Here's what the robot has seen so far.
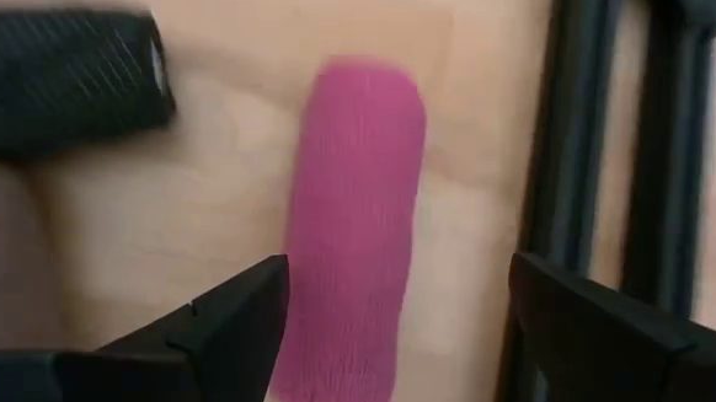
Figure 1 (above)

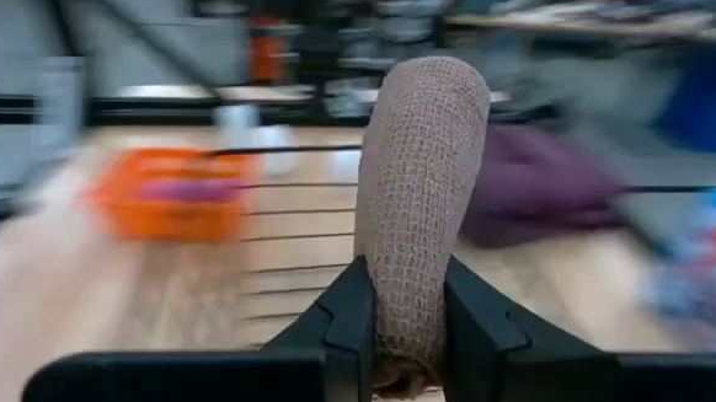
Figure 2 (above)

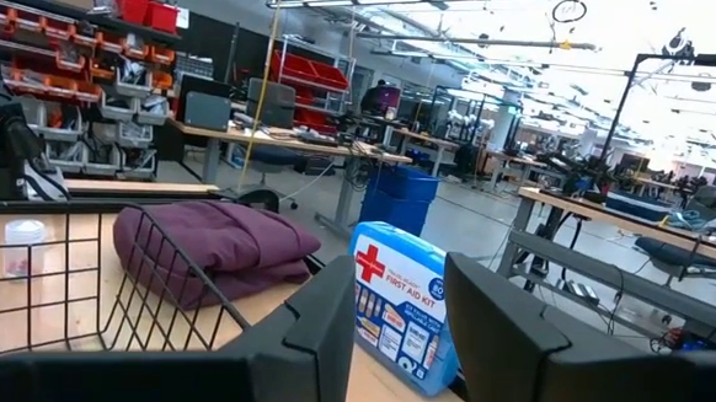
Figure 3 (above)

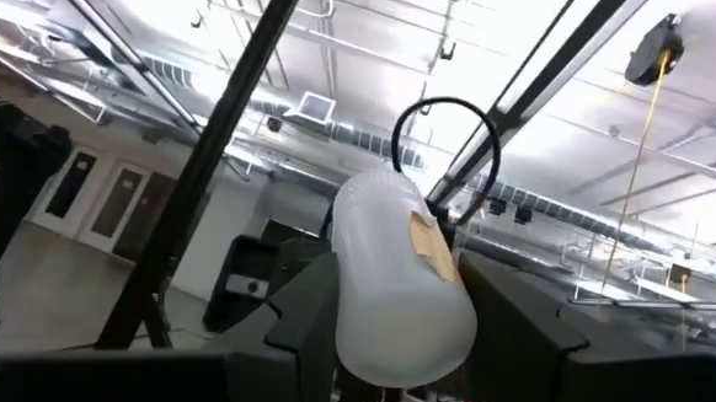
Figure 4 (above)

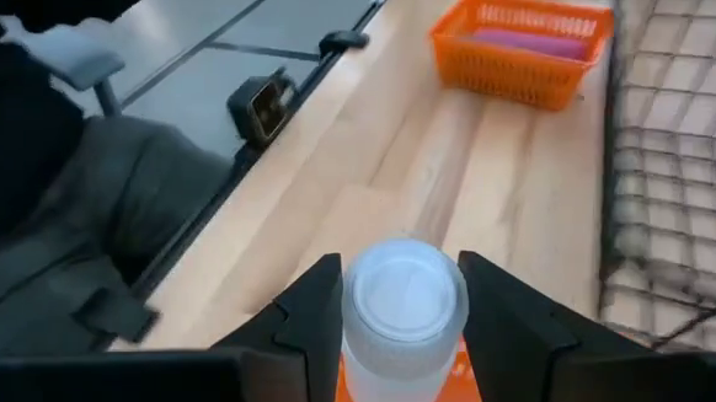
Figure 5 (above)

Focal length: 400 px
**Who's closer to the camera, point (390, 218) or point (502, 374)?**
Point (502, 374)

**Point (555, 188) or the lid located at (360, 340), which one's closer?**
The lid located at (360, 340)

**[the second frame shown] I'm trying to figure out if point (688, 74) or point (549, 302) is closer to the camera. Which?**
Point (549, 302)

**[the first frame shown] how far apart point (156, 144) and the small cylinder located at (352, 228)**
0.069 meters

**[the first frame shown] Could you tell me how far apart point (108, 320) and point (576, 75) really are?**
0.183 meters

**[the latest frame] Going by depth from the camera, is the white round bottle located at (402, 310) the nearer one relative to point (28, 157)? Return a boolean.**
True

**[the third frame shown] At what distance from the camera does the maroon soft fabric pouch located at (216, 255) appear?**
0.445 meters

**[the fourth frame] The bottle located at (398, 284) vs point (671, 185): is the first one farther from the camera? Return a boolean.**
False

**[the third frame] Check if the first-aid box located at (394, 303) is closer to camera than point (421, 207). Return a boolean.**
True

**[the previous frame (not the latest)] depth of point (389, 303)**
0.080 meters

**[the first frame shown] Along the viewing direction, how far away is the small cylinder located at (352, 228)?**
0.124 meters

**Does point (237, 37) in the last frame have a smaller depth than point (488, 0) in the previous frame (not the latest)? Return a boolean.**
False

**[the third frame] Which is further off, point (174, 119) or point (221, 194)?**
Point (174, 119)

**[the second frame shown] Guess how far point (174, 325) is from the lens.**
0.337 meters

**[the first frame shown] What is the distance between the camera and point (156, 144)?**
0.129 meters

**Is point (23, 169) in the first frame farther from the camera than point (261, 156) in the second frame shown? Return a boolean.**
False

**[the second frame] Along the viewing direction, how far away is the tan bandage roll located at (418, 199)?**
0.095 meters

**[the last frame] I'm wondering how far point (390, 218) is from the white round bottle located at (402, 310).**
0.220 meters

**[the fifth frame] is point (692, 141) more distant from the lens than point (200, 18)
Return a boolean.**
False

